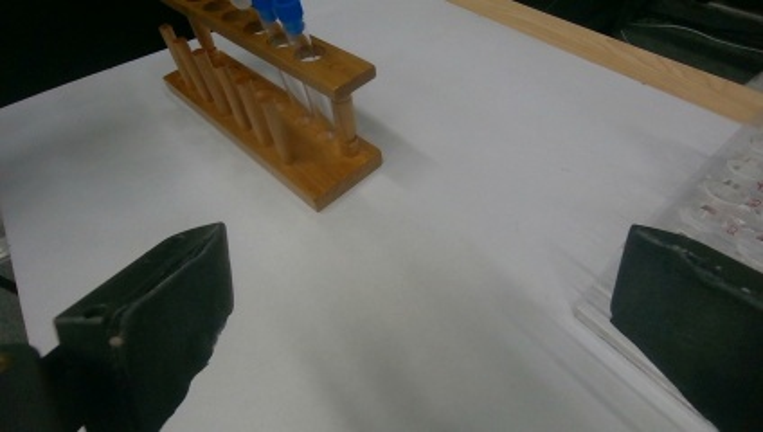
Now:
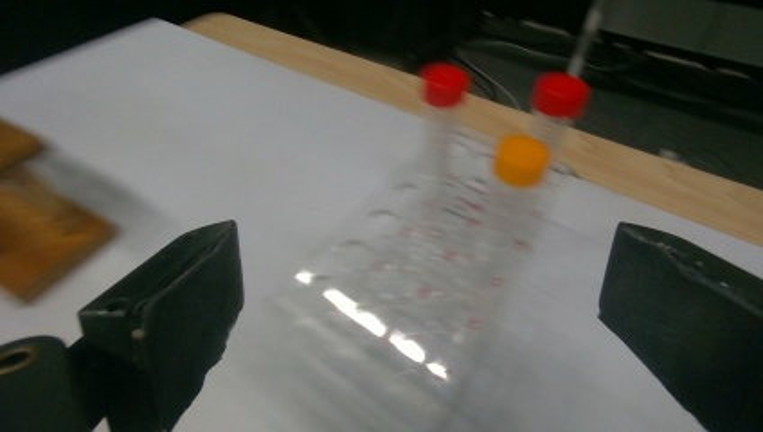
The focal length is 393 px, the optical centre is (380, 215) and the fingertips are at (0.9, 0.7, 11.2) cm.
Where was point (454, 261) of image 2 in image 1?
out of view
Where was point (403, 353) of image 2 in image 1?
out of view
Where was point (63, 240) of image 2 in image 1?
[344, 159]
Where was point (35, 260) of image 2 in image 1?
[327, 172]
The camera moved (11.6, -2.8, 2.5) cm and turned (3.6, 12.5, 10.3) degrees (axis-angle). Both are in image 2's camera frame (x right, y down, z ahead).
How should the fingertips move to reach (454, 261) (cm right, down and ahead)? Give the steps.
In image 1: out of view, so can't triangulate
Depth by eye ≈ 17.9 cm
Right of the camera = (x − centre x) × depth ÷ focal length = (454 − 380) × 17.9 ÷ 393 = 3.4 cm
Down from the camera = (y − centre y) × depth ÷ focal length = (261 − 215) × 17.9 ÷ 393 = 2.1 cm
Offset = (right, down, depth) − fingertips = (3.4, 2.1, 17.9) − (0.9, 0.7, 11.2) = (2.5, 1.4, 6.7) cm
Is that point where the fingertips would close? no
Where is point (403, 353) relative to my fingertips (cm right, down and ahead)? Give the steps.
In image 1: out of view, so can't triangulate
Depth by eye ≈ 14.9 cm
Right of the camera = (x − centre x) × depth ÷ focal length = (403 − 380) × 14.9 ÷ 393 = 0.9 cm
Down from the camera = (y − centre y) × depth ÷ focal length = (353 − 215) × 14.9 ÷ 393 = 5.2 cm
Offset = (right, down, depth) − fingertips = (0.9, 5.2, 14.9) − (0.9, 0.7, 11.2) = (0.0, 4.5, 3.7) cm
Is that point where the fingertips would close? no
